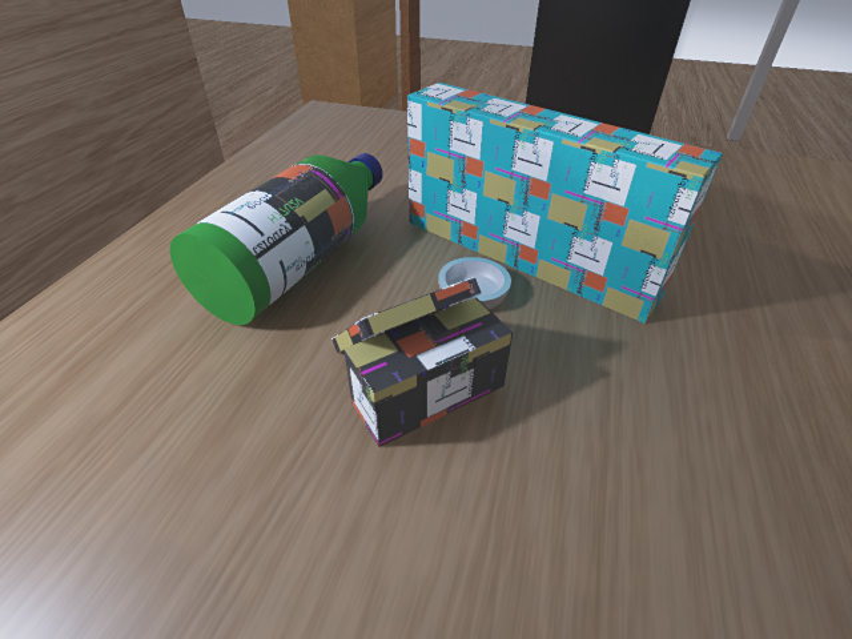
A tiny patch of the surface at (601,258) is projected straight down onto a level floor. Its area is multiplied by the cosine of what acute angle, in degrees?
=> 90 degrees
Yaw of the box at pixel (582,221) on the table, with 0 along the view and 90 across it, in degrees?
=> 52 degrees
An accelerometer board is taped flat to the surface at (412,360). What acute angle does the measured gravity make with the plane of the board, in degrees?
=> 90 degrees
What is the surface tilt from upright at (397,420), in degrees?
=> 0 degrees
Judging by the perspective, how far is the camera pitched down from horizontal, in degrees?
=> 42 degrees
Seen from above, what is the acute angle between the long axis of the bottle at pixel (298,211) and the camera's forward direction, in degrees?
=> 27 degrees
